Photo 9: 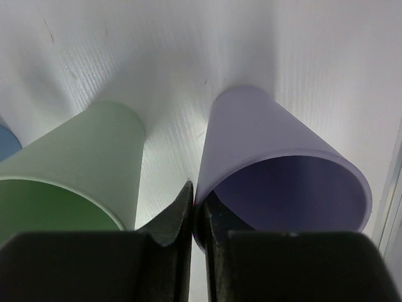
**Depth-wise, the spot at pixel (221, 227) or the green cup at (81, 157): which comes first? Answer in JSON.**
{"answer": "spot at pixel (221, 227)"}

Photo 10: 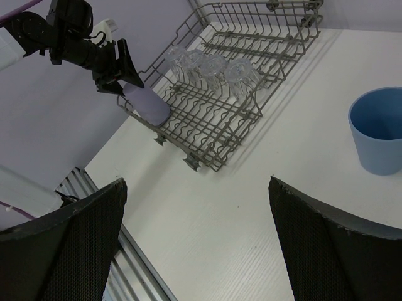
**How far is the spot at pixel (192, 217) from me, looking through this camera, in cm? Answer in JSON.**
{"answer_cm": 52.2}

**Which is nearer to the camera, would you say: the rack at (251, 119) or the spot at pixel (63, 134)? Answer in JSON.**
{"answer": "rack at (251, 119)"}

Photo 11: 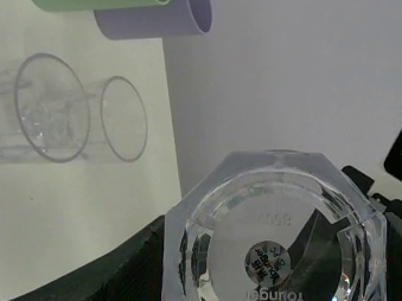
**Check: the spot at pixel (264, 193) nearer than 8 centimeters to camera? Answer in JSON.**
{"answer": false}

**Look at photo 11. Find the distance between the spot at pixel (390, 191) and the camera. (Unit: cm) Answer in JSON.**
{"answer_cm": 29.5}

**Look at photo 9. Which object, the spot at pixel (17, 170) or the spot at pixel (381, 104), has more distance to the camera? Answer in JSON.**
{"answer": "spot at pixel (381, 104)"}

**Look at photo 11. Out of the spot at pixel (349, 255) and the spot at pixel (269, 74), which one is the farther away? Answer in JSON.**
{"answer": "spot at pixel (269, 74)"}

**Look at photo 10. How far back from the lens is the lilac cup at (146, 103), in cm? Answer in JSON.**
{"answer_cm": 65.9}

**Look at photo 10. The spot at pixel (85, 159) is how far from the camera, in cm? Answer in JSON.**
{"answer_cm": 86.8}

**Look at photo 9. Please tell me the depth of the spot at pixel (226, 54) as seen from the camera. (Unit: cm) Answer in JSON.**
{"answer_cm": 20.1}

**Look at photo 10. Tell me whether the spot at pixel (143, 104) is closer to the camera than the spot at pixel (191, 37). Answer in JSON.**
{"answer": true}

